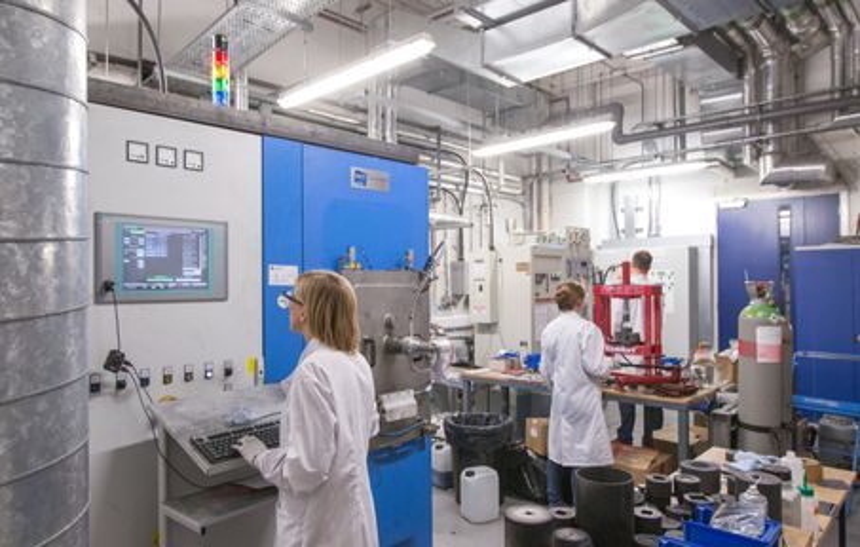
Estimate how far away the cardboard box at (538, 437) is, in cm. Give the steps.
Opposite edges: (538, 417), (537, 455)
True size ≈ 27.8 cm
Size in the image = √((538 - 537)² + (455 - 417)²) = 38 px
Focal length ≈ 570 px
Distance from the camera = focal length × true size / size in the image = 570 × 27.8 / 38 = 417.0 cm
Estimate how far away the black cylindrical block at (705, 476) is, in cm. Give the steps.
Opposite edges: (686, 460), (718, 493)
True size ≈ 15.1 cm
Size in the image = √((718 - 686)² + (493 - 460)²) = 46 px
Distance from the camera = focal length × true size / size in the image = 570 × 15.1 / 46 = 187.1 cm
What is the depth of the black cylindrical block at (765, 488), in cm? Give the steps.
Opposite edges: (726, 479), (782, 511)
True size ≈ 18.8 cm
Size in the image = √((782 - 726)² + (511 - 479)²) = 64 px
Distance from the camera = focal length × true size / size in the image = 570 × 18.8 / 64 = 167.4 cm
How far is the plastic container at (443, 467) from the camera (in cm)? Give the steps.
Opposite edges: (442, 440), (442, 489)
True size ≈ 35.5 cm
Size in the image = 489 - 440 = 49 px
Distance from the camera = focal length × true size / size in the image = 570 × 35.5 / 49 = 413.0 cm
